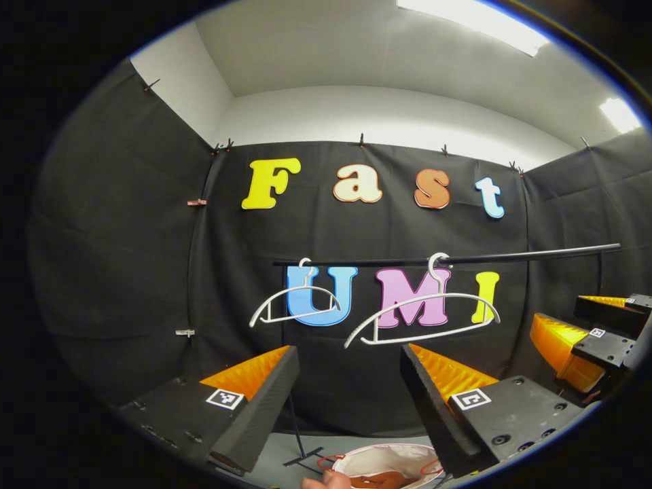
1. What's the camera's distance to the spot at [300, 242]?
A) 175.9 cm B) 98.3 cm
B) 98.3 cm
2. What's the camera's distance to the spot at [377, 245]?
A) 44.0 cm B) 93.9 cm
B) 93.9 cm
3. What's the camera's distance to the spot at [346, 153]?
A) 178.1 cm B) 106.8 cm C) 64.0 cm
B) 106.8 cm
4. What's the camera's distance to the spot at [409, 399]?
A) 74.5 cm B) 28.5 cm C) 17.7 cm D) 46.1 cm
A) 74.5 cm
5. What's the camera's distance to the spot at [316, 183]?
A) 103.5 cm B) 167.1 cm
A) 103.5 cm
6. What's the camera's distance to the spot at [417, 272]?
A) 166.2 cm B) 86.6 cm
B) 86.6 cm
